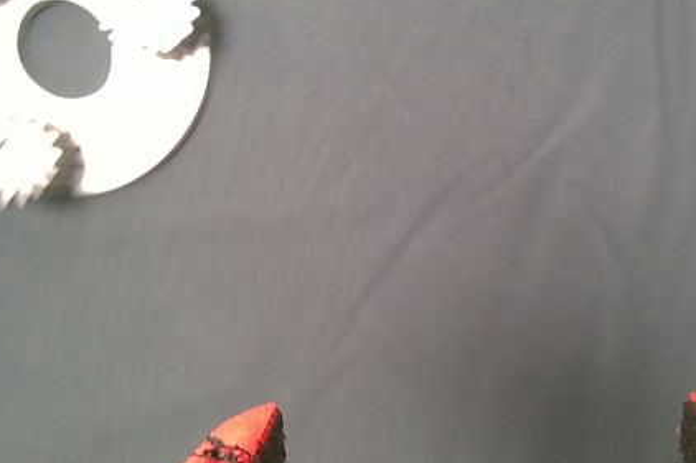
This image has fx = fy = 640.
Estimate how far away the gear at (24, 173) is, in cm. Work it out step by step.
Real size ≈ 3.4 cm
Opposite edges: (1, 137), (38, 195)
Size in pixels = √((38 − 1)² + (195 − 137)²) = 69 px
Distance from the camera = focal length × real size ÷ size in pixels = 640 × 3.4 ÷ 69 = 31.5 cm
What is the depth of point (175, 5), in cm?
30.8
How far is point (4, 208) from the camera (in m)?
0.325
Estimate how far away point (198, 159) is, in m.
0.330
